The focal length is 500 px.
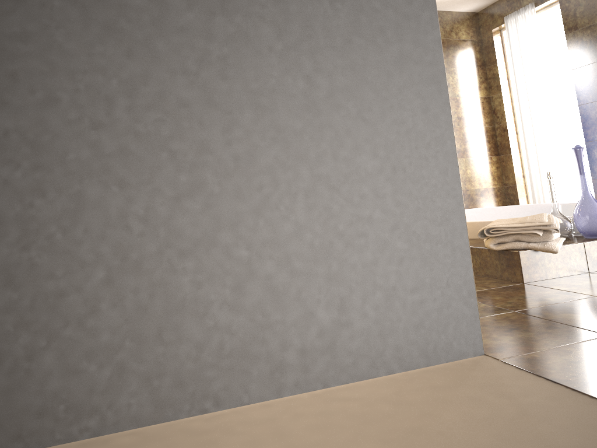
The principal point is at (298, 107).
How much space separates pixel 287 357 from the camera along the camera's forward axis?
1048mm

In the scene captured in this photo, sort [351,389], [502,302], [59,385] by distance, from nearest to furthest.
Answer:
[59,385], [351,389], [502,302]

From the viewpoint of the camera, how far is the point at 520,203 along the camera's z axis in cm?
565

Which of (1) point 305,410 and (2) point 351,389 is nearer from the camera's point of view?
(1) point 305,410

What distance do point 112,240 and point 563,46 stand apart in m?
6.02

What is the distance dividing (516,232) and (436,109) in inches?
41.4

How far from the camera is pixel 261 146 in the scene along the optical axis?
44.1 inches

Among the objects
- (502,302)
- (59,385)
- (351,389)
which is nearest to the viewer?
(59,385)

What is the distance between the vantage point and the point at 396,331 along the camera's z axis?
113 cm

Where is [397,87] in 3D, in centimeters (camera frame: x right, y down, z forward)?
(25, -5, 126)

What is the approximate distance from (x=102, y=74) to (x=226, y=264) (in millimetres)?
469

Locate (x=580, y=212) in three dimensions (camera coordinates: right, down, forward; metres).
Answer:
(1.24, 0.46, 2.22)

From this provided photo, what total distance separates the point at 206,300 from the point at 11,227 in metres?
0.40

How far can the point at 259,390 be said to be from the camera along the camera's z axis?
102cm

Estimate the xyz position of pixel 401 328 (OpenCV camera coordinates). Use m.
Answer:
(0.23, 0.50, 1.14)

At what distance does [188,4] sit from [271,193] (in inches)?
18.2

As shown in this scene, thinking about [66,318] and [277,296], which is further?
[277,296]

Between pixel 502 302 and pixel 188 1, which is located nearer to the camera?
pixel 188 1

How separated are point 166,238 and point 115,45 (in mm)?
415

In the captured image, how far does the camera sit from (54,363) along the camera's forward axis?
0.92 metres

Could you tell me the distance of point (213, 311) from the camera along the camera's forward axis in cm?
102

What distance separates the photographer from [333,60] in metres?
1.22

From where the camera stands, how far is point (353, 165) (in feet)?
3.87
